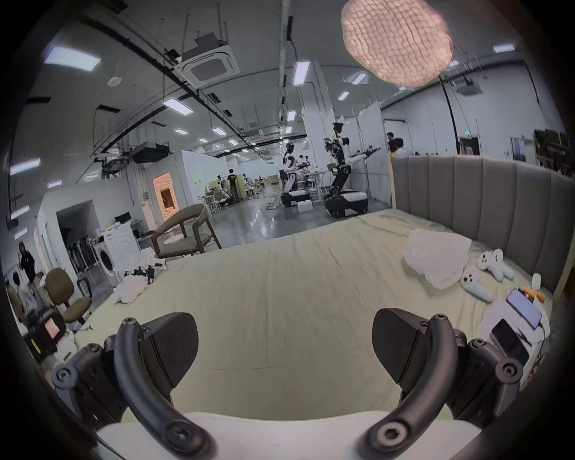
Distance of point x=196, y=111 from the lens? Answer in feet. The depth is 16 feet.
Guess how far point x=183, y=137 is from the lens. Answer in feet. Somewhere near 20 feet.
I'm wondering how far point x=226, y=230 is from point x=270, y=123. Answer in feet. About 20 feet apart.
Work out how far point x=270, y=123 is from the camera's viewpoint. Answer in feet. I'd say 23 feet.
